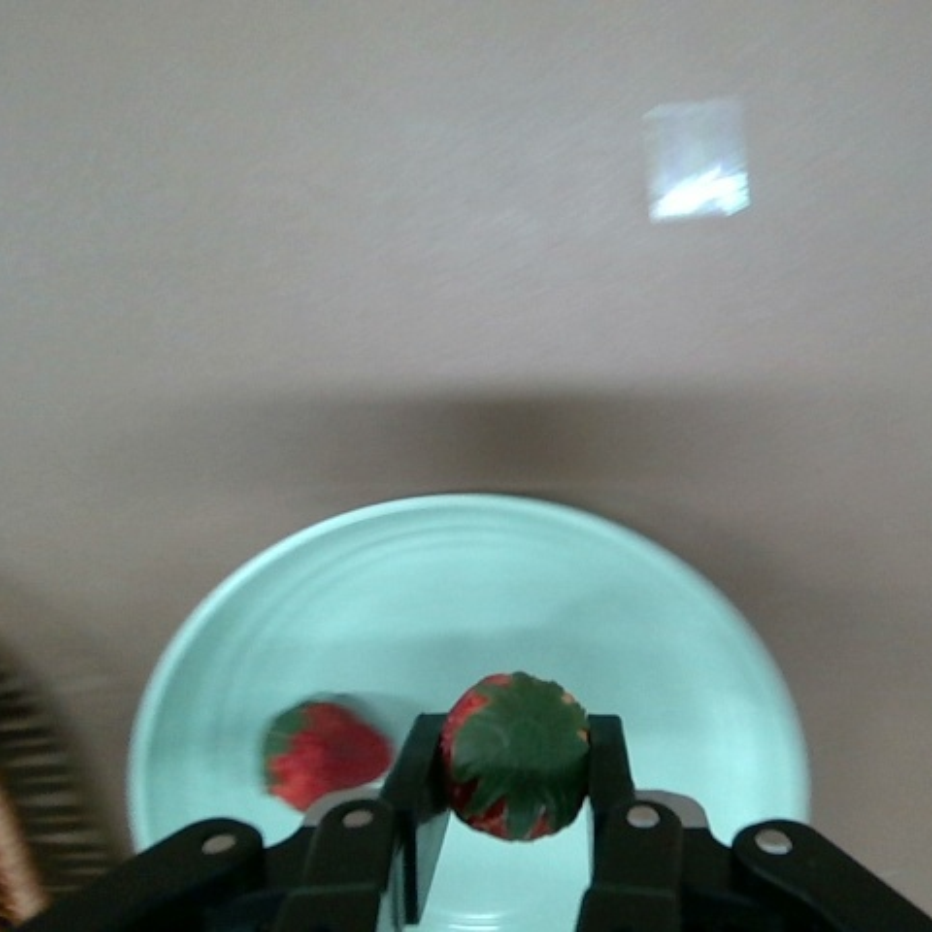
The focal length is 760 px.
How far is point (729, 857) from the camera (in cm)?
11.2
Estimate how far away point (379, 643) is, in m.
0.233
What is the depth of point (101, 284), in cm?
21.5
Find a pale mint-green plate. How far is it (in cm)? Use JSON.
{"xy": [391, 602], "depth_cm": 22.9}
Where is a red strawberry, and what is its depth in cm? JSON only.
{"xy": [515, 729], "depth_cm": 13.9}
